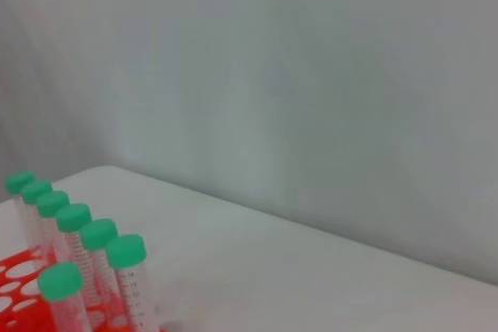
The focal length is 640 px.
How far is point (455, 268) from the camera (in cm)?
50.8
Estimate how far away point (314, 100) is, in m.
0.542
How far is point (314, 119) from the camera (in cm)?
55.0
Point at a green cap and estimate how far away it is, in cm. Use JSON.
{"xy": [60, 280], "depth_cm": 33.4}
